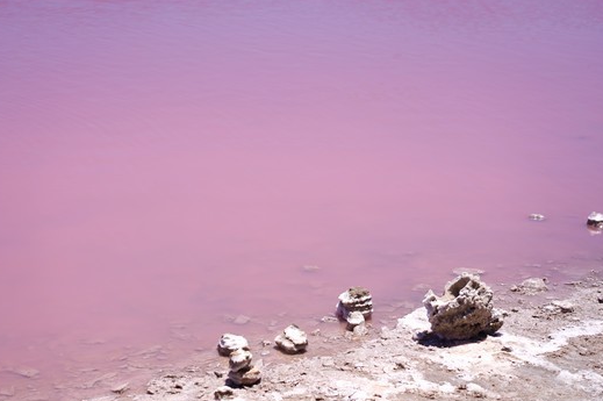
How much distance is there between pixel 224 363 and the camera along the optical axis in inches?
204

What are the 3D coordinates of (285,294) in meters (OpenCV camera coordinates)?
(-0.13, 0.74, 6.16)

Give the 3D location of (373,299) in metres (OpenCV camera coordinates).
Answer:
(0.56, 0.77, 6.12)

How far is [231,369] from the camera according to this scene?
4.84 meters

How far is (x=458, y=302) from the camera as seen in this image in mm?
5245

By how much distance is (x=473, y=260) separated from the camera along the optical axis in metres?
6.84

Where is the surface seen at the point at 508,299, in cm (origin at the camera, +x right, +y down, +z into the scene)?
(161, 77, 617)

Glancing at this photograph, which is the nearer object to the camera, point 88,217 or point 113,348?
point 113,348

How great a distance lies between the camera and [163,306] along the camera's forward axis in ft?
19.5

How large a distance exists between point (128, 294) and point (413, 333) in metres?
2.20

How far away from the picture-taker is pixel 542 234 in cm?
740

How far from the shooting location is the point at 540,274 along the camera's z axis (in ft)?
21.8

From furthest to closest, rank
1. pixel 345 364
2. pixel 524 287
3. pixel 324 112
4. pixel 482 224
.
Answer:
pixel 324 112 > pixel 482 224 > pixel 524 287 > pixel 345 364

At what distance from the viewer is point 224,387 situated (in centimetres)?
476

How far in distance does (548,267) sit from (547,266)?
1.0 inches

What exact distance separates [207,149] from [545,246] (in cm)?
364

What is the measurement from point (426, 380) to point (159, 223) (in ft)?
10.5

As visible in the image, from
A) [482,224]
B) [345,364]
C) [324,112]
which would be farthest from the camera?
[324,112]

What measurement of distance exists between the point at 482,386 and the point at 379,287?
168cm

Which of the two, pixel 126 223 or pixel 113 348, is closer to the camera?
pixel 113 348

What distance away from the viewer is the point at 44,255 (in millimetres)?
6569

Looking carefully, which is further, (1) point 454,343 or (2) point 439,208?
(2) point 439,208

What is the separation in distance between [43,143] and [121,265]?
2620 mm
